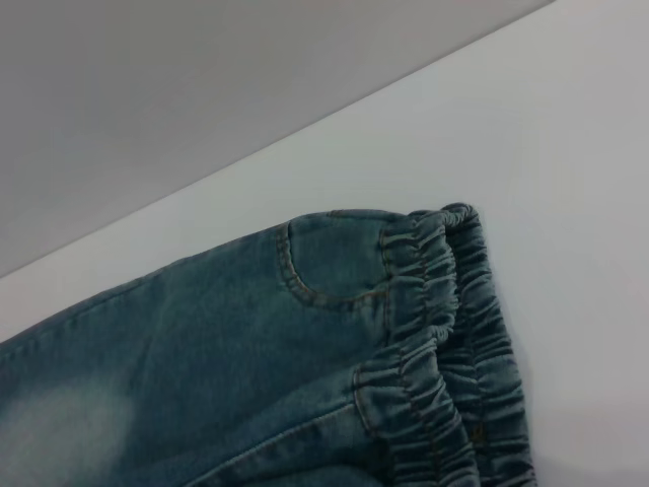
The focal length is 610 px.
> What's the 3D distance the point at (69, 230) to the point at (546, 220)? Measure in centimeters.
42.3
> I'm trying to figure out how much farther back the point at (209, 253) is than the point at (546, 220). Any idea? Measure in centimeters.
12.5
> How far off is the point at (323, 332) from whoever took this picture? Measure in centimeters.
35.6
